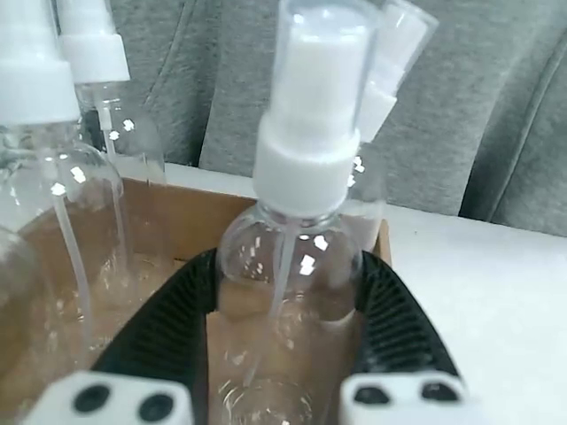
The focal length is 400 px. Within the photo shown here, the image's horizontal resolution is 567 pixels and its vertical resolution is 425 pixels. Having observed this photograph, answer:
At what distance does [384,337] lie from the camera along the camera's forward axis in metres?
0.094

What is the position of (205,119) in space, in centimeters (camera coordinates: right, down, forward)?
(-6.9, -7.5, 31.9)

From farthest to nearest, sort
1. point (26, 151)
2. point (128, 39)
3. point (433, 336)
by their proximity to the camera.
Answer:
point (128, 39) > point (26, 151) > point (433, 336)

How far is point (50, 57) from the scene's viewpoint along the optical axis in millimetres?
113

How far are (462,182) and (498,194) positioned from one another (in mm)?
29

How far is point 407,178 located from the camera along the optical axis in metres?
0.280

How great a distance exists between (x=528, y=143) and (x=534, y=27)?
7.4cm

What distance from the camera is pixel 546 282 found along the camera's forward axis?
23.8 cm

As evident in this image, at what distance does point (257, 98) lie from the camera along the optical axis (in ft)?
0.913

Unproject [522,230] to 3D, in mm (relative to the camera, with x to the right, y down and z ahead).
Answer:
(162, 13, 282)

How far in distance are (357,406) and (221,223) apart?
0.453ft

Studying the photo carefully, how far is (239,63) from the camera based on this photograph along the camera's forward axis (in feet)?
0.887

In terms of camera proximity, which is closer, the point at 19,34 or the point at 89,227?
the point at 19,34

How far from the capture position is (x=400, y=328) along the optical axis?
97 millimetres

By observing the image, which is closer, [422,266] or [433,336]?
[433,336]

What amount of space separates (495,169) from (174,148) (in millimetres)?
248

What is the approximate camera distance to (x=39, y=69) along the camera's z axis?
111 millimetres

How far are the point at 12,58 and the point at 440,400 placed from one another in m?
0.132

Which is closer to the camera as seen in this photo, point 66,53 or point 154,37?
point 66,53

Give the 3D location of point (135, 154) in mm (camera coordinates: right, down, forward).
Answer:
(-67, -25, 172)

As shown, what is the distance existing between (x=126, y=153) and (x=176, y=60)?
155mm

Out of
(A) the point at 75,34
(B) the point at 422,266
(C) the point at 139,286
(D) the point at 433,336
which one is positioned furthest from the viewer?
(B) the point at 422,266

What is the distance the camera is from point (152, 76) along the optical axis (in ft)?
1.008
